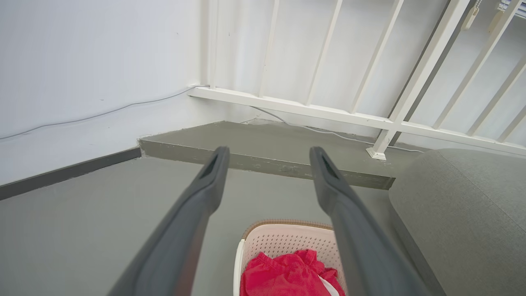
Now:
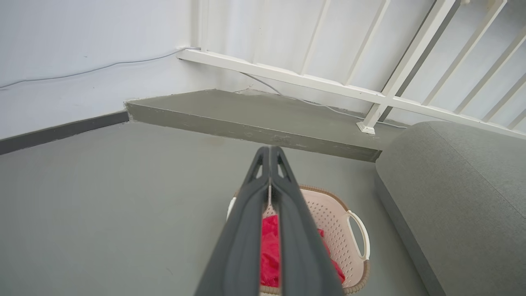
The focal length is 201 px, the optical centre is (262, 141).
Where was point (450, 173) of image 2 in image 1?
[467, 206]
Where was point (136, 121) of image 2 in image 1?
[148, 157]
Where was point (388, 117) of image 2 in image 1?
[399, 141]
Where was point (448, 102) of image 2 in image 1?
[459, 125]
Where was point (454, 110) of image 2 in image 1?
[467, 132]
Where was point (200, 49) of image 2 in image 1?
[209, 86]
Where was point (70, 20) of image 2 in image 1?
[89, 69]
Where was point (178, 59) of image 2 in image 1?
[189, 96]
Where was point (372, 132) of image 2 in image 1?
[383, 158]
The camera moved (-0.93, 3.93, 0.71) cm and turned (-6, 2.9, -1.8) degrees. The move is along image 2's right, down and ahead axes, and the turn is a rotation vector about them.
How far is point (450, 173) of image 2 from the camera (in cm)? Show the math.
In image 1: (467, 206)
Lens distortion: too large to triangulate
Depth ≈ 45.1 cm
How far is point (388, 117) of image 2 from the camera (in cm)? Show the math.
In image 1: (399, 141)
Lens distortion: small
Corrected for the turn = (399, 141) rotated by (6, -2.9, 1.8) degrees = (385, 124)
Shift in y = 124 - 117 = 7 px, too small to triangulate
Depth ≈ 110.2 cm
